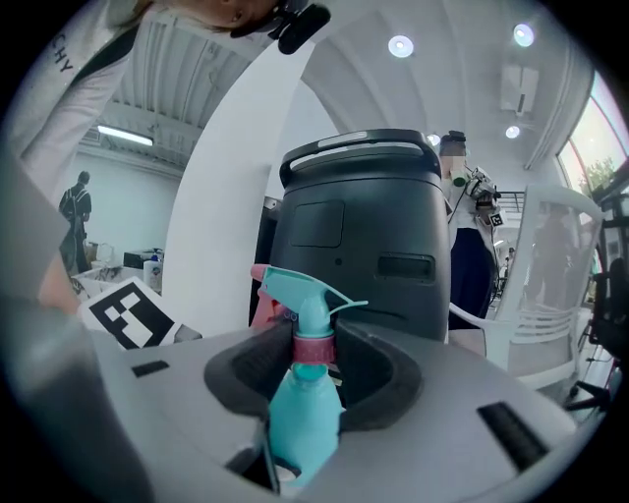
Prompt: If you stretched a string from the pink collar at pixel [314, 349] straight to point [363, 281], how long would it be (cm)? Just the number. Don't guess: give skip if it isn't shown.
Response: 24.6

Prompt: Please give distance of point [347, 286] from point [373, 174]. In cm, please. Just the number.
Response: 28.3

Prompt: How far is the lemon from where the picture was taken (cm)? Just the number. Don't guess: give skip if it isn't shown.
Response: skip

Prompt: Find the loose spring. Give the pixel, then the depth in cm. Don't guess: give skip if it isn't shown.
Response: skip

